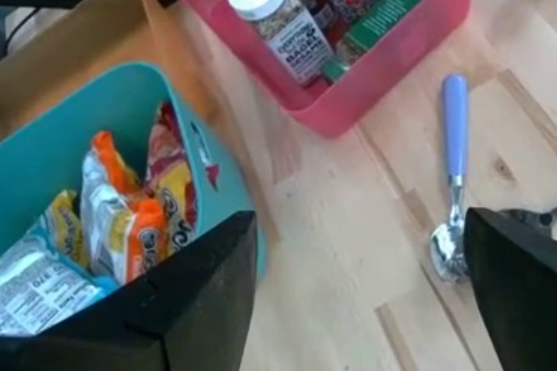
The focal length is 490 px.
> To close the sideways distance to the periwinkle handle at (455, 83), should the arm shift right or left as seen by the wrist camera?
Right
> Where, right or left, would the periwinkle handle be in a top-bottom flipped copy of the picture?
Right
